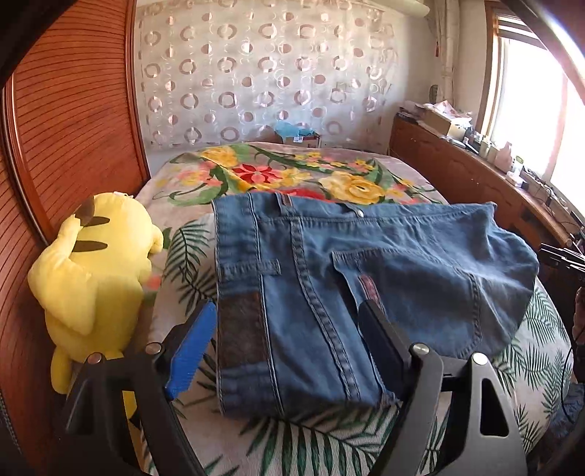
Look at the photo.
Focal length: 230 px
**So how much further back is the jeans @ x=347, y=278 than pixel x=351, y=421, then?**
approximately 66 millimeters

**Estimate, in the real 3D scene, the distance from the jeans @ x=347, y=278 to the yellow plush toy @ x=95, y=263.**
approximately 413 millimeters

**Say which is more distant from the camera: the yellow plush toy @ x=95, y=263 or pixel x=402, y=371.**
the yellow plush toy @ x=95, y=263

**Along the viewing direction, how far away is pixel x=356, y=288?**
approximately 192 millimeters

